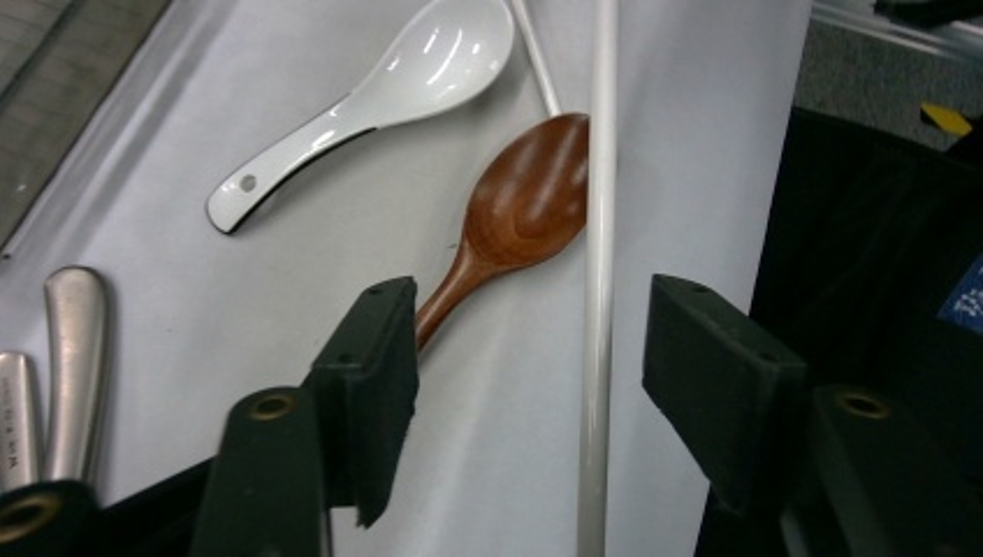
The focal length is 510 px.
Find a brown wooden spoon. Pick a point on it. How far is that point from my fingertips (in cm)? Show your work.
Where the fingertips would meet: pixel (533, 312), depth ≈ 11.4 cm
Brown wooden spoon: pixel (527, 205), depth ≈ 17.5 cm
Ahead = object depth - fingertip depth = 17.5 - 11.4 = 6.1 cm
Right of the fingertips ≈ 0.3 cm
Down from the fingertips ≈ -3.3 cm
Total distance = √(ahead² + right² + down²) = √(6.1² + 0.3² + (-3.3)²) = 6.9 cm
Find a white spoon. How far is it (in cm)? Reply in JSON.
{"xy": [446, 56], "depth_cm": 19.2}
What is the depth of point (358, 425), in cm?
7.0
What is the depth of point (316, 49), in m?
0.21
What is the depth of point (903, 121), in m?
1.01
